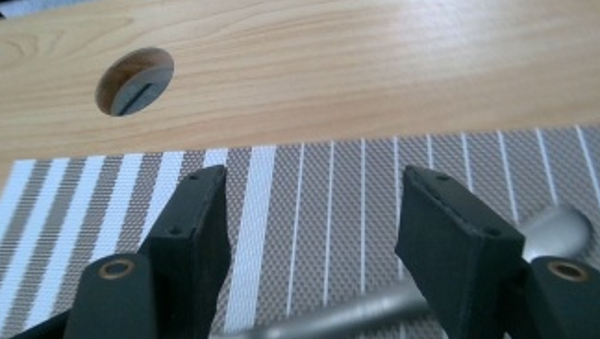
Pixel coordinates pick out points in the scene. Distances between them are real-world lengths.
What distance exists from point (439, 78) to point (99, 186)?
165 mm

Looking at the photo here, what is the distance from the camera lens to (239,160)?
7.03 inches

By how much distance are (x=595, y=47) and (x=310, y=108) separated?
0.381ft

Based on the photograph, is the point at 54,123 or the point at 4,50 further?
the point at 4,50

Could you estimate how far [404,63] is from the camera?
0.183 metres

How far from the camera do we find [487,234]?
0.236ft

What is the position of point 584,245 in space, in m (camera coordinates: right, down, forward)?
(0.089, 0.024, 0.131)

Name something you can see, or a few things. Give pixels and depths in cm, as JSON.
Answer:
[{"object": "utensil", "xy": [369, 310], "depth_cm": 13.4}]

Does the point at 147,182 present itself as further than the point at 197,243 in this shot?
Yes

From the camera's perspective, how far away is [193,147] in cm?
18.9

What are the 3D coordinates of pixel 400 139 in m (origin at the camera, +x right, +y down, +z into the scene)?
(0.040, -0.012, 0.165)

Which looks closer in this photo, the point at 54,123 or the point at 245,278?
the point at 245,278

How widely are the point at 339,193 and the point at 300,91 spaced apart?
0.057m

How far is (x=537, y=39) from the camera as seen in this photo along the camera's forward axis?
173 mm

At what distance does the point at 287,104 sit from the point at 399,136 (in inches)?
2.10

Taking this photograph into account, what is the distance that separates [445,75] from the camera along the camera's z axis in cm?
17.6

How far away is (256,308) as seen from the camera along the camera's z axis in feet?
0.472

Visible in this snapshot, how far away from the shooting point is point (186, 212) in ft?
0.259
